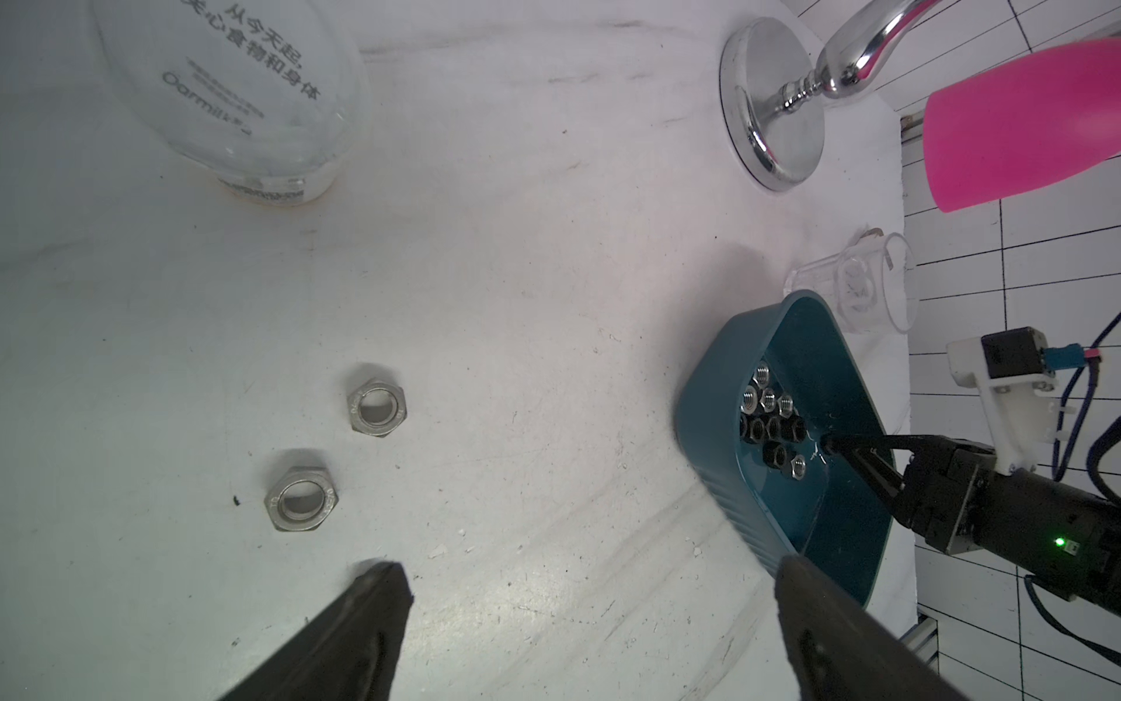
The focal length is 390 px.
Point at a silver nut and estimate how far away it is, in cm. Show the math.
Location: (375, 422)
Endpoints: (374, 380), (381, 436)
Size in pixels = √((381 − 374)² + (436 − 380)²) = 56 px
Physical size ≈ 2.5 cm
Depth = focal length × physical size / size in pixels = 390 × 2.5 / 56 = 17.4 cm
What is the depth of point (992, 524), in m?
0.25
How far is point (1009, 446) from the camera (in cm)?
25.0
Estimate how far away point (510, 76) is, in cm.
24.2
